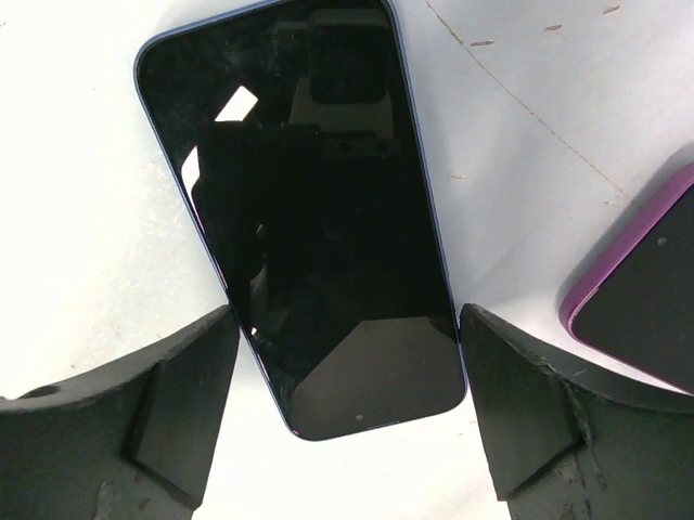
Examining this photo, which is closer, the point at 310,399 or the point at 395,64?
the point at 395,64

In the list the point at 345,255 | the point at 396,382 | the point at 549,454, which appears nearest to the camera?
the point at 549,454

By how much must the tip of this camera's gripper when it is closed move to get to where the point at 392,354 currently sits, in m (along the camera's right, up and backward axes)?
(0.019, -0.019, -0.007)

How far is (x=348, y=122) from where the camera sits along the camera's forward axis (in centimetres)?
12.1

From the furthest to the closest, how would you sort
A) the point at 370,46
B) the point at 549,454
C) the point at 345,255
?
the point at 345,255 > the point at 370,46 > the point at 549,454

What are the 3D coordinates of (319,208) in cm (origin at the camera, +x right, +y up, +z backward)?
(-0.8, 1.5, -13.2)

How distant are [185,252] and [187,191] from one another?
28mm

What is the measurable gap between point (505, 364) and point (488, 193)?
0.191 ft

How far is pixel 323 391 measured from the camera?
0.164m

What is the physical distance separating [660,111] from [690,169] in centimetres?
2.0

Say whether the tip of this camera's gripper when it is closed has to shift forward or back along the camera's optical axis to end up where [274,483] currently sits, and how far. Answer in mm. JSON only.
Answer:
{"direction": "forward", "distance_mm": 54}

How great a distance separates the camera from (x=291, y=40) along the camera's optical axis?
11.2cm

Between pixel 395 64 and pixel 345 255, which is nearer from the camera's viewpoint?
pixel 395 64

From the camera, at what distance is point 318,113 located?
120 millimetres

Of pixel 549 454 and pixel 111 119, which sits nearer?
pixel 549 454

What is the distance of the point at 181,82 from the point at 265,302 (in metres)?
0.072

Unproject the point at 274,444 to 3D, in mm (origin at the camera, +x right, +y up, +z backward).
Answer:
(-32, -85, -191)

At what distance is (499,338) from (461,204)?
0.049m

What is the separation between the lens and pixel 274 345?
15.4 cm

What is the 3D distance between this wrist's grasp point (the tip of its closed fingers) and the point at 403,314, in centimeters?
2.2

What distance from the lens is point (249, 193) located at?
129 mm

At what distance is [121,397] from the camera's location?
0.076 m

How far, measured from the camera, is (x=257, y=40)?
111mm

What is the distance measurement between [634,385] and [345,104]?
9.5 cm

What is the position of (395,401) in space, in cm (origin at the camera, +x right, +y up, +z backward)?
(2.0, -5.7, -16.8)

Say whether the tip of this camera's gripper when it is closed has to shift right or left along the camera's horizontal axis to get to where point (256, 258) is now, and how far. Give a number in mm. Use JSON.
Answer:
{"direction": "left", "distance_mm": 28}

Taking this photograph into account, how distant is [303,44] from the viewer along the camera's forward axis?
11.2 centimetres
